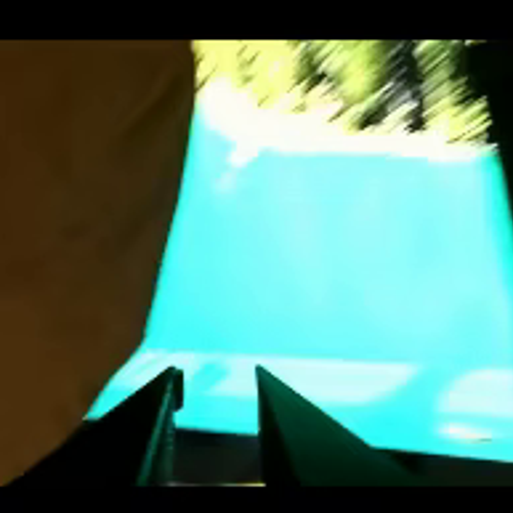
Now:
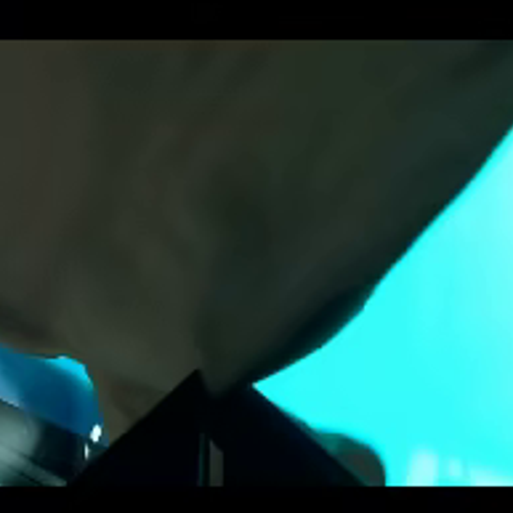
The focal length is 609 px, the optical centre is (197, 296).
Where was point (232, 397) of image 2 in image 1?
on the gripper
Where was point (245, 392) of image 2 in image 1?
on the gripper
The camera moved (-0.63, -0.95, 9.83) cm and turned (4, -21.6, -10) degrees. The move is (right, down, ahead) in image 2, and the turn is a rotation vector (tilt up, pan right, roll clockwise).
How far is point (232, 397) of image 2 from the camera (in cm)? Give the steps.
Same point in image 1: it moves with the camera, so can't triangulate
Depth by eye ≈ 14.4 cm
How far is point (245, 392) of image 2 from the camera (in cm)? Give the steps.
Same point in image 1: it moves with the camera, so can't triangulate
Depth by eye ≈ 14.7 cm
